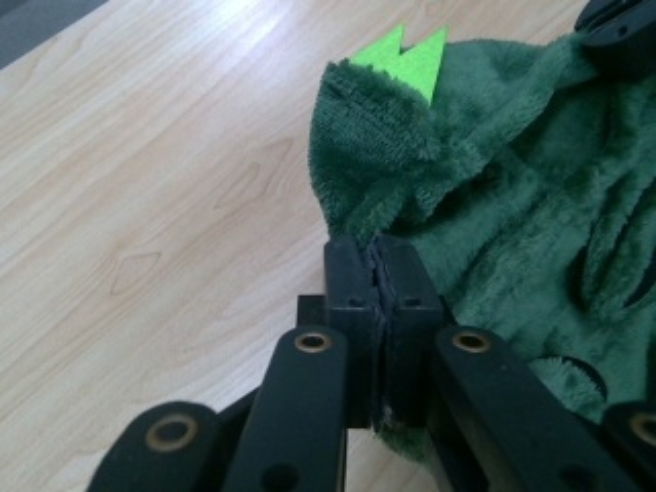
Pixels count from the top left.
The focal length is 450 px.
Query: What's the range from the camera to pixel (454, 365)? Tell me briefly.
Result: Depth: 6.6 centimetres.
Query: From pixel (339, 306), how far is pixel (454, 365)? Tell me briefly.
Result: Straight line: 2.2 centimetres.
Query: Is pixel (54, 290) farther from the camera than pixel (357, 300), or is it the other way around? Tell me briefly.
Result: Pixel (54, 290) sits farther back.
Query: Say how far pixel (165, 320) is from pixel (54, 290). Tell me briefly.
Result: 6.3 centimetres
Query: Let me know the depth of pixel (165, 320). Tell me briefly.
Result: About 21.7 centimetres.
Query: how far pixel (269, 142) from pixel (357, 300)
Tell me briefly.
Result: 19.5 centimetres
